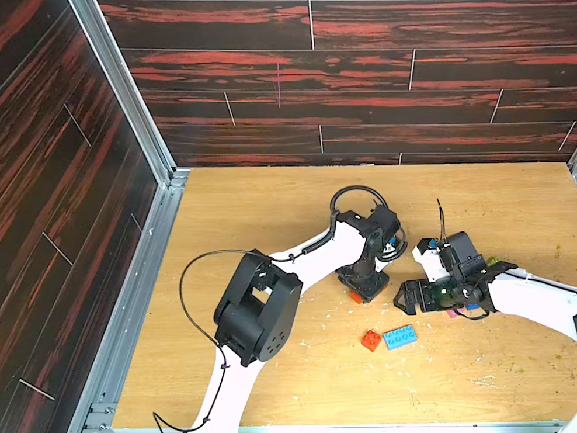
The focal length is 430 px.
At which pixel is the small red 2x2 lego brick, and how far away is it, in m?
(370, 339), 0.901 m
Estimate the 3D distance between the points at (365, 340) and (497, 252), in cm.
40.2
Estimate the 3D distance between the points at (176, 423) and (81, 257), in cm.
43.6
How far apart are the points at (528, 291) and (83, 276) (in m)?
0.86
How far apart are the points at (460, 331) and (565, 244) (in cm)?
37.8
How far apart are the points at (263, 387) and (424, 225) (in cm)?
54.7
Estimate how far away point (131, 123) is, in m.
1.08
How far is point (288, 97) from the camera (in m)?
1.06
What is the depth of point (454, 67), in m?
0.97
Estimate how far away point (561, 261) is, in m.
1.04
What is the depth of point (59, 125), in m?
0.81
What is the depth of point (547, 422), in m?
0.82
